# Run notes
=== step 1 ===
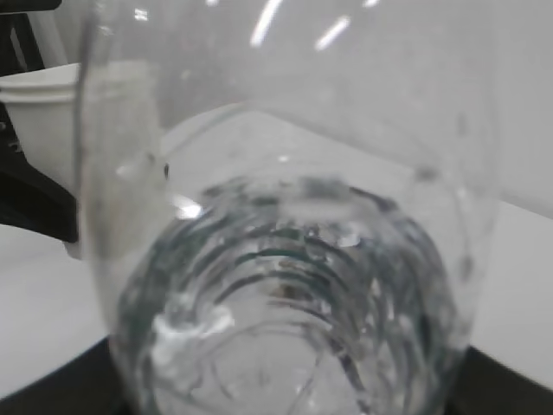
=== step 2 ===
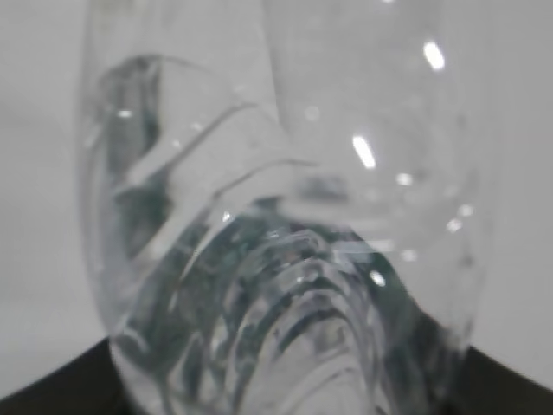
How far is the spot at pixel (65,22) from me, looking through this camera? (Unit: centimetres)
33.2
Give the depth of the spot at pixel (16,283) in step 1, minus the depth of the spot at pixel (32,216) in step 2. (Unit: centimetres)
16.2
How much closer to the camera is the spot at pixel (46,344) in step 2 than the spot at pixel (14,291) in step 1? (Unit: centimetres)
16.7
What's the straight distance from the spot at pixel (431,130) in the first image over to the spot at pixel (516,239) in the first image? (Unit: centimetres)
15.3
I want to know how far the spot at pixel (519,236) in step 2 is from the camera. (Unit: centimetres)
32.7
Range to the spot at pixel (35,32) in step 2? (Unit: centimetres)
33.2
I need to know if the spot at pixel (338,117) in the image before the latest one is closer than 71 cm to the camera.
yes
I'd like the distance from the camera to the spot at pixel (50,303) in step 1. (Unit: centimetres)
44.1
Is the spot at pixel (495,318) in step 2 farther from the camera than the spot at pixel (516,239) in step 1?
no
